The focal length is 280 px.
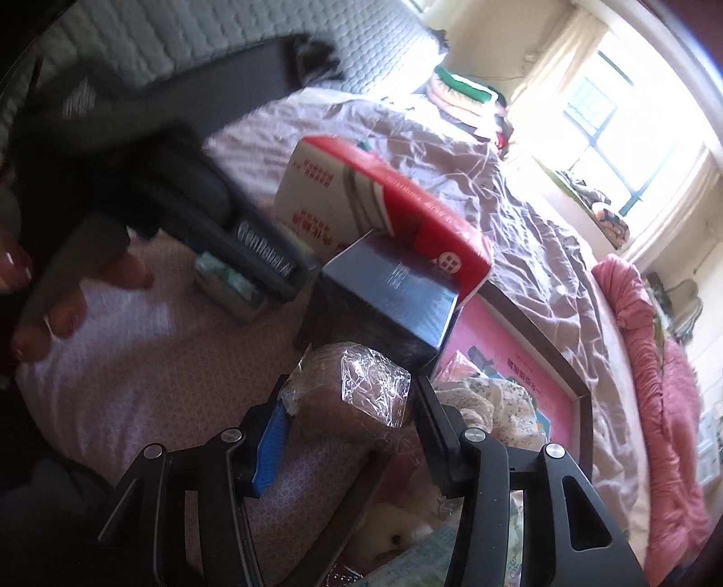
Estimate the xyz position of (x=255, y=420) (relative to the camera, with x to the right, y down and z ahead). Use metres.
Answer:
(-0.033, 0.036, 0.082)

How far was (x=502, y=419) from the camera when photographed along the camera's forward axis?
128 mm

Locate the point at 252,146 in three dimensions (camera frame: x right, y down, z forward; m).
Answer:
(-0.124, -0.195, 0.276)

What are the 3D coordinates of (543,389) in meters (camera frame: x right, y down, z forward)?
(0.194, 0.083, 0.233)

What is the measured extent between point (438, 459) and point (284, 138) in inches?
15.53

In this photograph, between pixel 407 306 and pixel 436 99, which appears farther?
pixel 436 99

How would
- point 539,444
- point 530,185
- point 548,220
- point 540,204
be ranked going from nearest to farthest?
point 539,444
point 548,220
point 540,204
point 530,185

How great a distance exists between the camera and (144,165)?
0.177 ft

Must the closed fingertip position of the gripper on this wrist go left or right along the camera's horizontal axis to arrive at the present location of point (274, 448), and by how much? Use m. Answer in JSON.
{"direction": "left", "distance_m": 0.027}

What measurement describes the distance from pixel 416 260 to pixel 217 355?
0.130 m

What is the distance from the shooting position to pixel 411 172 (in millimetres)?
433

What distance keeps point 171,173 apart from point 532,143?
2786 millimetres

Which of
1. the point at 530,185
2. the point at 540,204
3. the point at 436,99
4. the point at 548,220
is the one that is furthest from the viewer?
the point at 530,185

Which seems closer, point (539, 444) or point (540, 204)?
point (539, 444)

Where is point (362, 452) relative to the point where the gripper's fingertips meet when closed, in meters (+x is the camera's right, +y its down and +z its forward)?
(0.002, 0.042, 0.010)

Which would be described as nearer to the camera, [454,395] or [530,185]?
[454,395]

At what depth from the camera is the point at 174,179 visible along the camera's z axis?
0.062 metres

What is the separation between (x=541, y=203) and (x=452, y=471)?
52.54 inches

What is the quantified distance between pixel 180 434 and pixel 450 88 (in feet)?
6.578

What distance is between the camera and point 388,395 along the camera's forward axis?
99mm

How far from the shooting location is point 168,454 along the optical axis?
0.203 feet

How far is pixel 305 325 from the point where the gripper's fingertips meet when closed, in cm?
4.4

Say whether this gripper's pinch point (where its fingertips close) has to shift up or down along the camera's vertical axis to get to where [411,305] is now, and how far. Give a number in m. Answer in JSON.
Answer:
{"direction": "up", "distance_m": 0.038}

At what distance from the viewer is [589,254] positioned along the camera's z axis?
1167mm

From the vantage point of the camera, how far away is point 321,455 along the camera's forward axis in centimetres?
13.0

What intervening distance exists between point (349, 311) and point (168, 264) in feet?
0.422

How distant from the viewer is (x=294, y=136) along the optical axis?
34.2 cm
